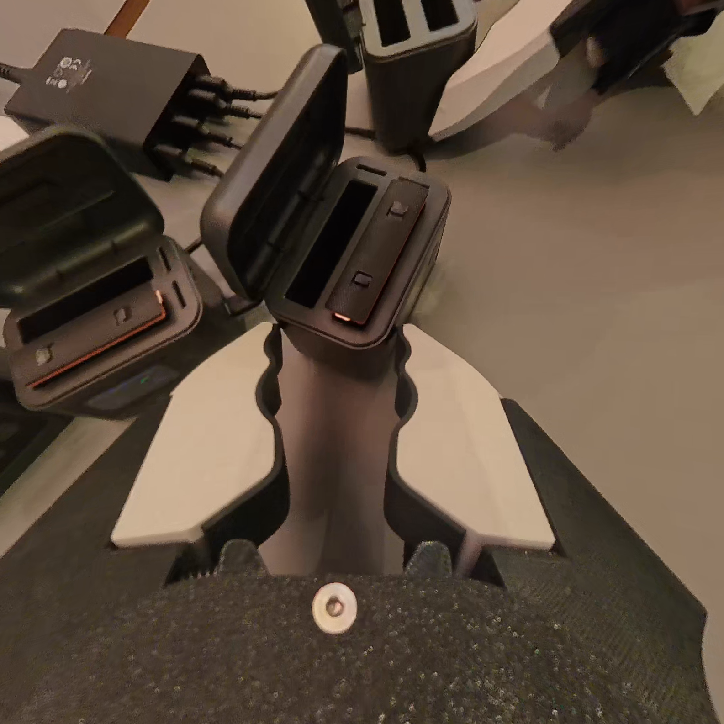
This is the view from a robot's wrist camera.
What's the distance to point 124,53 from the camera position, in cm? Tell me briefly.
Point 124,53 appears at a camera distance of 20.1 cm.

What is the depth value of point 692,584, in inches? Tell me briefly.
Measured from the camera, point 692,584 is 5.7 in away.

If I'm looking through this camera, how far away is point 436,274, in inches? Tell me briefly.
The z-distance from the camera to point 436,274 is 7.2 in.

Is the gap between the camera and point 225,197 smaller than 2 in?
No

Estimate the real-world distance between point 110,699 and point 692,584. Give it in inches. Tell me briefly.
Point 110,699 and point 692,584 sit about 7.4 in from each other.

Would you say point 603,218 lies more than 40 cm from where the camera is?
No

